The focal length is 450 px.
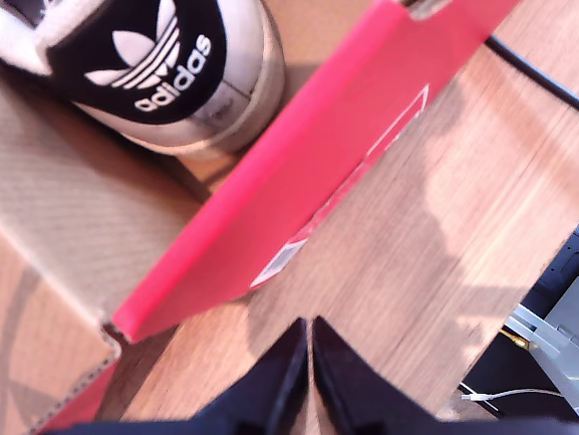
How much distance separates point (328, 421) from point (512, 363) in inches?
34.66

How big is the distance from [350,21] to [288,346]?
0.146 m

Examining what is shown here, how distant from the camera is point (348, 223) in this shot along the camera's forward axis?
19.7cm

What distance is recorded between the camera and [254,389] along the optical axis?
8.9 centimetres

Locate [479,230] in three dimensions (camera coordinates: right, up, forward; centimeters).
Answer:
(7.8, -0.5, 18.5)

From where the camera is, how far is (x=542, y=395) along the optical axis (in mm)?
829

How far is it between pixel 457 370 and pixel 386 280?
0.047 metres

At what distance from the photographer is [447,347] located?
18.8 cm

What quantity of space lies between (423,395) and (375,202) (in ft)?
0.277

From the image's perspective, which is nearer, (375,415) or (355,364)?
(375,415)

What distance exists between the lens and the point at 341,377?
0.093m

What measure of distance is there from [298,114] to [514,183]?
0.147 m

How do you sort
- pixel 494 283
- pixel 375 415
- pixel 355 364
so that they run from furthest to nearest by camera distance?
pixel 494 283 → pixel 355 364 → pixel 375 415

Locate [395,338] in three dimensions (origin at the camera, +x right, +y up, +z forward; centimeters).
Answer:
(4.6, -5.2, 19.2)

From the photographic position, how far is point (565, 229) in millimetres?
178

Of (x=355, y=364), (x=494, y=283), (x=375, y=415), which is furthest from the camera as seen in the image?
(x=494, y=283)

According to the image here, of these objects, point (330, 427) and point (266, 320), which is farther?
point (266, 320)

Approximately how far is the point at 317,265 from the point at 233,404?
0.392 feet

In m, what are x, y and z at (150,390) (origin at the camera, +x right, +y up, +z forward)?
(-0.067, -0.083, 0.217)

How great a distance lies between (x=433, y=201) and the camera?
18.9cm

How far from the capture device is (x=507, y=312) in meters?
0.183

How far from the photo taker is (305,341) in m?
0.114

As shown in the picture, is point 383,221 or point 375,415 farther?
point 383,221
